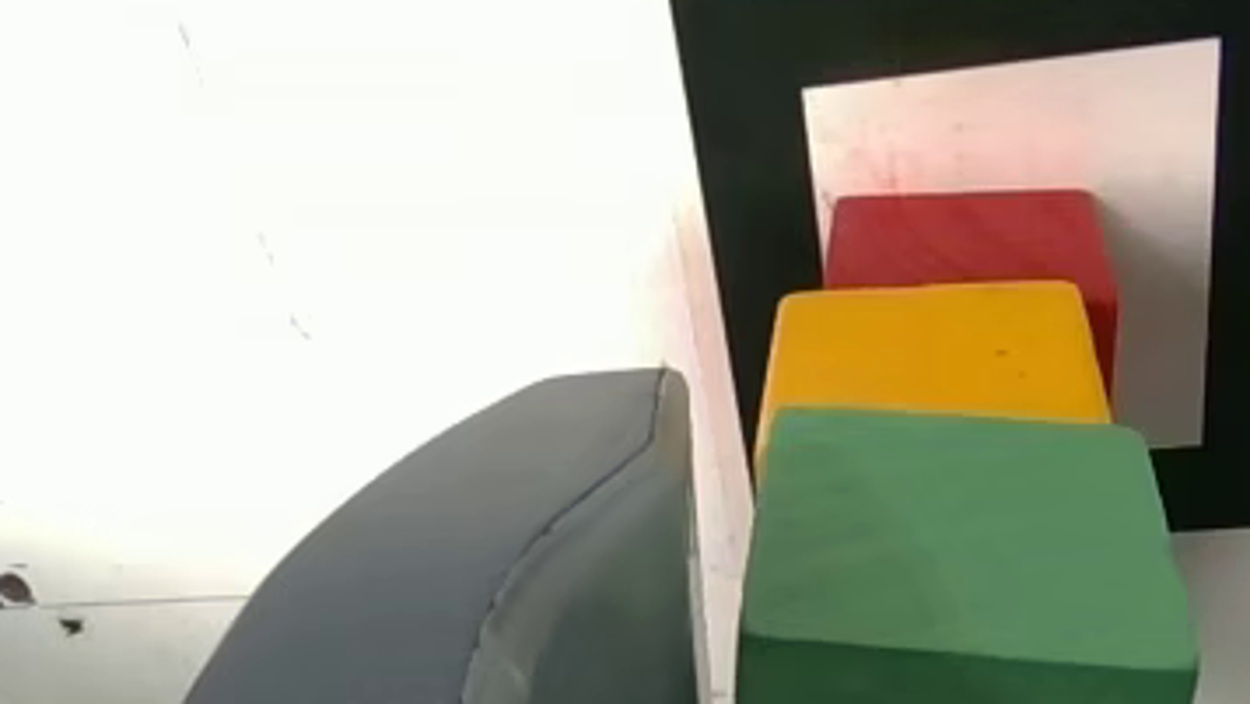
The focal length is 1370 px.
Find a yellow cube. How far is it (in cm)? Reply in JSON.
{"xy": [1006, 348], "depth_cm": 16.9}
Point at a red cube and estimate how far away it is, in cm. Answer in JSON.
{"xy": [898, 236], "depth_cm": 20.9}
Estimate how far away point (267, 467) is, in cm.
26.6
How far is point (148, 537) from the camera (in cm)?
28.1
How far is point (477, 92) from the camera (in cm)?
21.8
